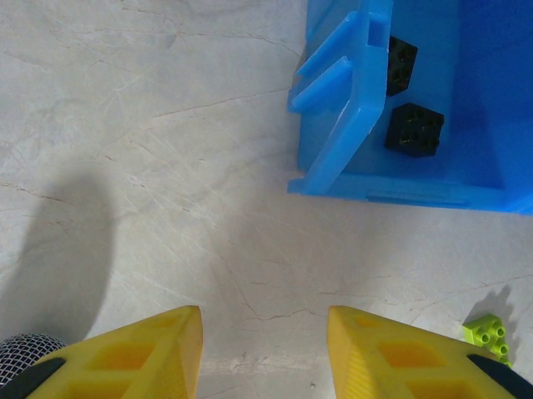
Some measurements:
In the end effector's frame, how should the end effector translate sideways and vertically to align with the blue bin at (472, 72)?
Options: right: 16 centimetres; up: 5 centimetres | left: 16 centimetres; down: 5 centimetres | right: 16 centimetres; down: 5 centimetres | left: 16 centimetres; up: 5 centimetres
right: 16 centimetres; up: 5 centimetres
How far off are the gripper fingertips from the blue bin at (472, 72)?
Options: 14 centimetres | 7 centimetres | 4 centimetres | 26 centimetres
26 centimetres
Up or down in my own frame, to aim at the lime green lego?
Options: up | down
down
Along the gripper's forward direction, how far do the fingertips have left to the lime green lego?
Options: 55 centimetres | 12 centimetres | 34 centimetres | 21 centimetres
12 centimetres
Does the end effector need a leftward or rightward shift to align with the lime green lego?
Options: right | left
right
